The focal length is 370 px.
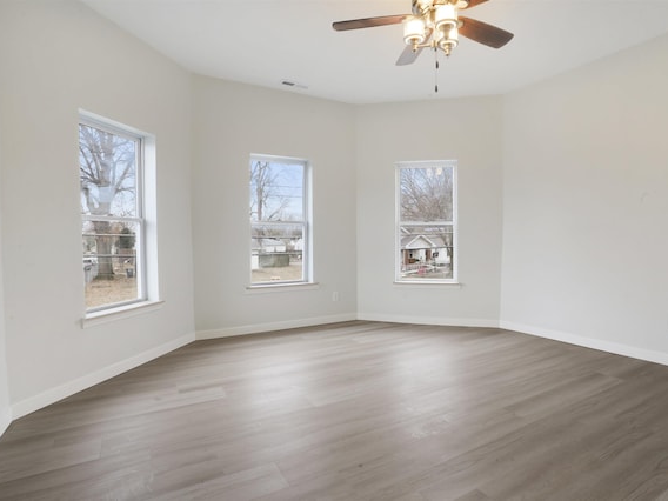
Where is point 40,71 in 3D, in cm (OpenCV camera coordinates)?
(-197, -121, 259)

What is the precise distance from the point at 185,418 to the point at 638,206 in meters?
4.17

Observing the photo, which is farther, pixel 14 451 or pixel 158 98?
pixel 158 98

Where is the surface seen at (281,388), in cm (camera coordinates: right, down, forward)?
(-39, 105, 286)

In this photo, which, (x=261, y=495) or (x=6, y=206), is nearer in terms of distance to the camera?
(x=261, y=495)

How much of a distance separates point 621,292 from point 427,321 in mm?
2108

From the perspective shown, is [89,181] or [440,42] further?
[89,181]

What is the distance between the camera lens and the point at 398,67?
12.5 feet

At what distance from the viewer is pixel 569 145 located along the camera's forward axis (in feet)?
12.9

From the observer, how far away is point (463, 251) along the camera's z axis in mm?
4710

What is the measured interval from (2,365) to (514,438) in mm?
3031

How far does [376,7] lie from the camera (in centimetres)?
277

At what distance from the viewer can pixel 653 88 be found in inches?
129

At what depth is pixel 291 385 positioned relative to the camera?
9.59ft

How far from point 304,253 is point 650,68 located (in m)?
3.96

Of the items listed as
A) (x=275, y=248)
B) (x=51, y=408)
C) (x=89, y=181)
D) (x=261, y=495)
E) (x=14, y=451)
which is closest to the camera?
(x=261, y=495)

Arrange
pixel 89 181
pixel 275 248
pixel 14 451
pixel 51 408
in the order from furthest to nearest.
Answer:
pixel 275 248
pixel 89 181
pixel 51 408
pixel 14 451

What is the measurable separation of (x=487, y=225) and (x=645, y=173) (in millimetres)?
1638

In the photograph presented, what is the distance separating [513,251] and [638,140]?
1.65 m

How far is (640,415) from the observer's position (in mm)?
2334

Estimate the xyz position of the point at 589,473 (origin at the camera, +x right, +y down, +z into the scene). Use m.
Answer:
(1.24, 1.08, 1.77)

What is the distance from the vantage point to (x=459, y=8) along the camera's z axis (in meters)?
2.18

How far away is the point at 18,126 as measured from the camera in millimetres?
2431
